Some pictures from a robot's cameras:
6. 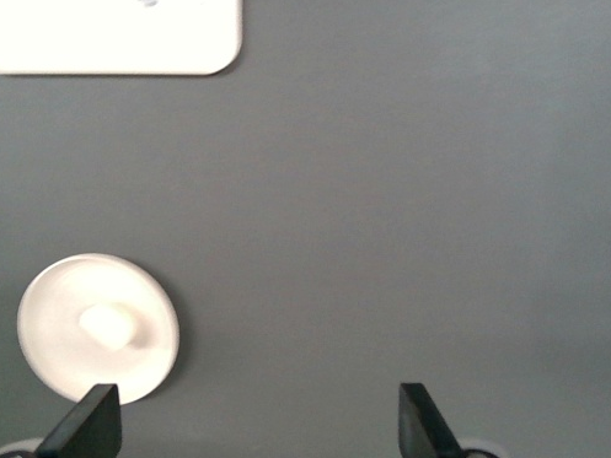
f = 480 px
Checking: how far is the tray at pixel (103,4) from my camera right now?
51.9 cm from the camera.
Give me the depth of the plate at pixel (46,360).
Estimated at 58.4 cm.
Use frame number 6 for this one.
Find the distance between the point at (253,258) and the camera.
Maybe 57.4 cm.
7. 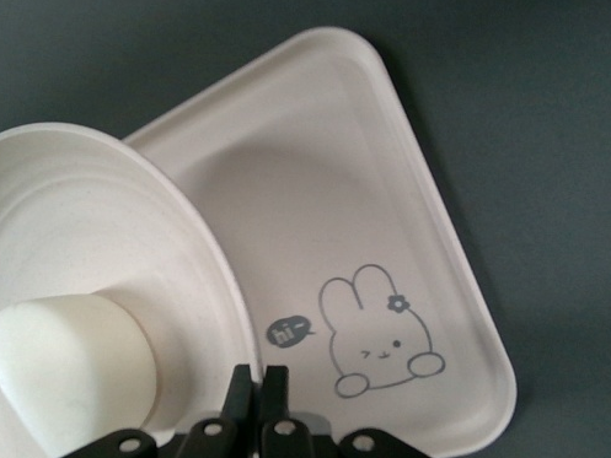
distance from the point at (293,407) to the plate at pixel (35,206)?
Somewhere around 16.7 cm.
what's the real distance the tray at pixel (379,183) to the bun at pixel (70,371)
Roughly 16.3 cm.
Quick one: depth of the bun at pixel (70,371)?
The camera is 14.6 cm from the bun at pixel (70,371).
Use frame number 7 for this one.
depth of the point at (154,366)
I'd say 17.0 cm.
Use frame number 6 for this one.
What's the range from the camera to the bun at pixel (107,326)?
It's 55.2 cm away.
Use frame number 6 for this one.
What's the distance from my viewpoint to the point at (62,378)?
I'd estimate 58.8 cm.
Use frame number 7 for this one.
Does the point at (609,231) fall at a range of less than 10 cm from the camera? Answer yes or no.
no
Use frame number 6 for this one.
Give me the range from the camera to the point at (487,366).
Depth: 59.9 cm.
